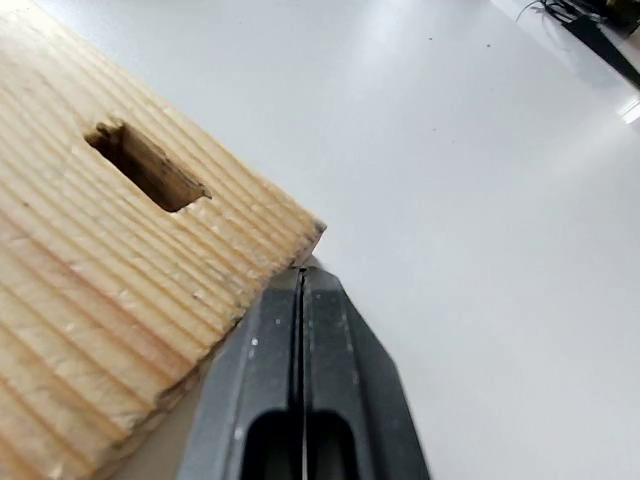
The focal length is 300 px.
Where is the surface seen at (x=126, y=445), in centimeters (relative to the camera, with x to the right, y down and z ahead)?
(-3.9, 4.0, 6.5)

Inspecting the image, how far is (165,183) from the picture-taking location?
102 millimetres

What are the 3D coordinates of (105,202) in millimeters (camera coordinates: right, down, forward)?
(-57, -15, 84)

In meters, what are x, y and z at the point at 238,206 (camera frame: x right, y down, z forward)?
(-0.023, -0.016, 0.097)

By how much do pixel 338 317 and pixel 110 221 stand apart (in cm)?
6.6

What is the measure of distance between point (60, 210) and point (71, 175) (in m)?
0.012

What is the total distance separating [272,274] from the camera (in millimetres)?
91

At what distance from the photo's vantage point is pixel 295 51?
179 millimetres

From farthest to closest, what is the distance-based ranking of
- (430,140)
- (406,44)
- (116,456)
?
(406,44) > (430,140) > (116,456)

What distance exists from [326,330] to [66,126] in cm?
9.8

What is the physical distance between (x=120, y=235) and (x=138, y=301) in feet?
0.064

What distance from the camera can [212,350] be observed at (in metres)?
0.077

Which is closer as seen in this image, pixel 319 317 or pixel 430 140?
pixel 319 317

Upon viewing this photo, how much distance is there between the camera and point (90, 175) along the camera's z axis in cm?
8.7

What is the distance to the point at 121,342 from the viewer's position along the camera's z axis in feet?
0.231

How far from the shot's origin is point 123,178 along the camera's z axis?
89 millimetres

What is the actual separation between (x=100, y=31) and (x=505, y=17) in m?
0.398

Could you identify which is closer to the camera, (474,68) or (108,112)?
(108,112)

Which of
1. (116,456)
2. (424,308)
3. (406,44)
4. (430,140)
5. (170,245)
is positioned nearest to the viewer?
(116,456)

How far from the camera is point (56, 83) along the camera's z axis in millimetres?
97

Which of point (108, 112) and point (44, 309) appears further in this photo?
point (108, 112)

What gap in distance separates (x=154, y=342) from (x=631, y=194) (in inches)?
12.16

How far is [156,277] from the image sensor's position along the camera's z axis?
0.260ft
